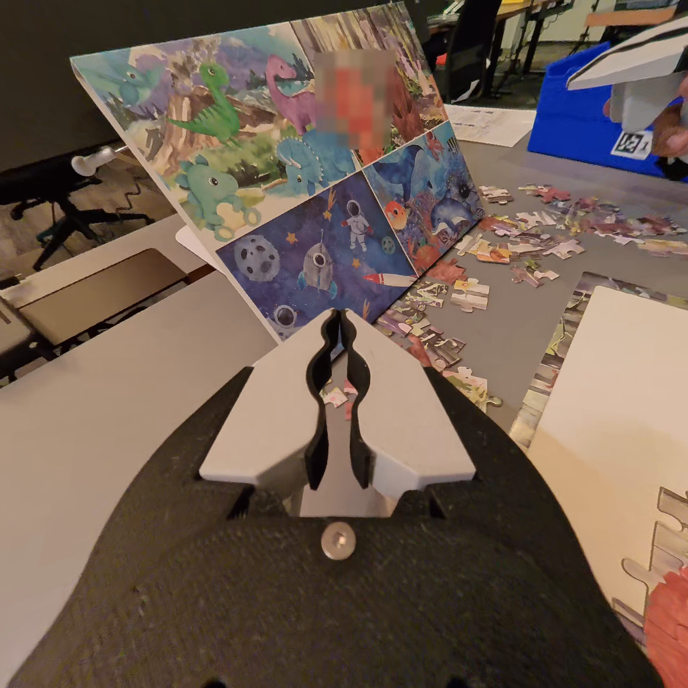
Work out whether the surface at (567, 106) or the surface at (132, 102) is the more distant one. The surface at (567, 106)
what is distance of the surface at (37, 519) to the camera 176 millimeters
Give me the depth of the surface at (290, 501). 72 millimeters
